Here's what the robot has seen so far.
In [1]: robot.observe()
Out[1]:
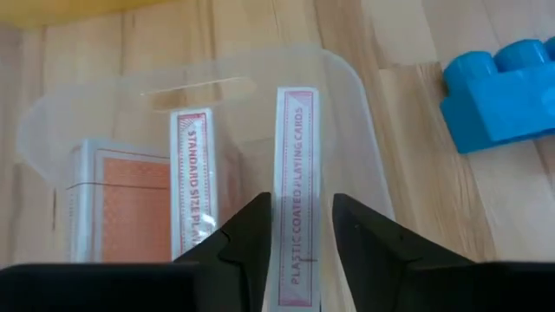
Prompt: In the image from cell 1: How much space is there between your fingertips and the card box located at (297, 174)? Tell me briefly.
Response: About 1.3 cm from the card box located at (297, 174).

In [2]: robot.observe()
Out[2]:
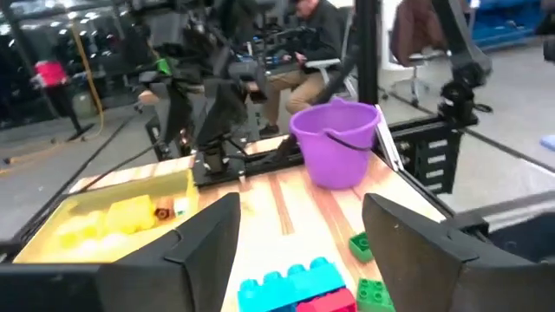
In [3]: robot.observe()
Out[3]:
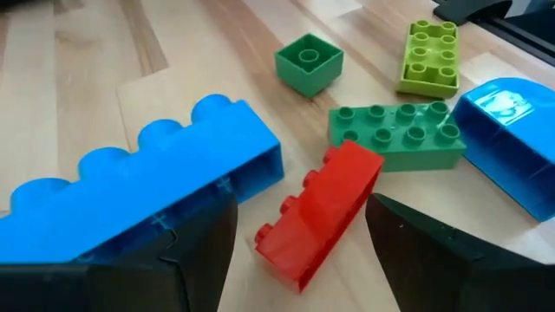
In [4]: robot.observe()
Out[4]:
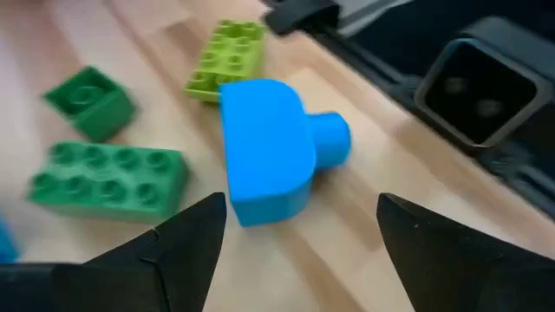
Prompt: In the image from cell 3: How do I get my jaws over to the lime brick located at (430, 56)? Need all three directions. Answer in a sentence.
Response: The fingertips need to go 8.5 cm to the right, 5.6 cm up and 9.2 cm forward.

